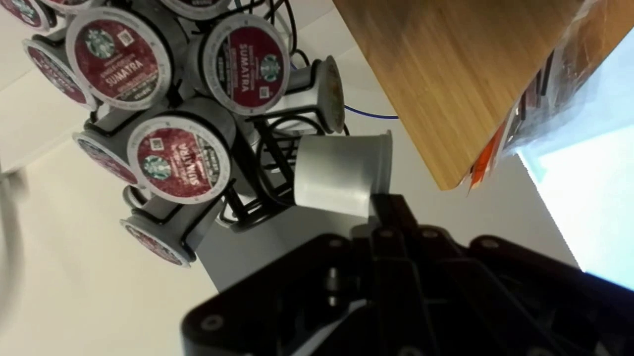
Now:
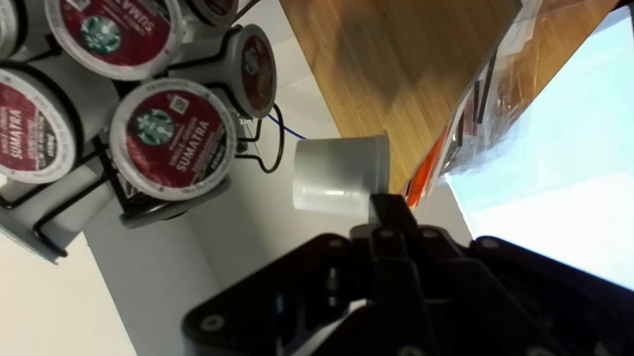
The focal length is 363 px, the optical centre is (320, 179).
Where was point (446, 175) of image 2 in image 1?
[509, 148]
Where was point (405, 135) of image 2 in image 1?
[468, 123]
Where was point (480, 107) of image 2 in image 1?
[543, 80]
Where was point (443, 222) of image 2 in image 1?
[507, 179]
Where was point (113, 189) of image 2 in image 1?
[227, 206]
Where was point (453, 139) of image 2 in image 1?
[516, 113]
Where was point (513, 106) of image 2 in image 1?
[580, 72]
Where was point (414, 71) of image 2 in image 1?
[474, 64]
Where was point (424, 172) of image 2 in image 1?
[488, 152]
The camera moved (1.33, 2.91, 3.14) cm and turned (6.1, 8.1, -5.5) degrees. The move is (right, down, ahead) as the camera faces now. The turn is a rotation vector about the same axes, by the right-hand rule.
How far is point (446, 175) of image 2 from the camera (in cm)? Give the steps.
Match in image 1: (509, 148)
Lens distortion: small
Without the rotation = (509, 148) rotated by (-6.1, -8.1, 5.5) degrees = (448, 202)
Shift in y = 202 − 175 = 27 px
Pixels from centre = 202 − 179 = 23 px
Depth = (focal length × move down − pixels from centre × move ahead) ÷ shift = (363 × 2.91 − 23 × 3.14) ÷ 27 = (1056.33 − 72.22) ÷ 27 = 984.11 ÷ 27 = 36.4 cm
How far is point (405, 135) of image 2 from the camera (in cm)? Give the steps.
Match in image 1: (468, 123)
Lens distortion: small
Without the rotation = (468, 123) rotated by (-6.1, -8.1, 5.5) degrees = (413, 175)
Shift in y = 175 − 135 = 40 px
Pixels from centre = 175 − 179 = -4 px
Depth = (focal length × move down − pixels from centre × move ahead) ÷ shift = (363 × 2.91 − (-4) × 3.14) ÷ 40 = (1056.33 − (-12.56)) ÷ 40 = 1068.89 ÷ 40 = 26.7 cm
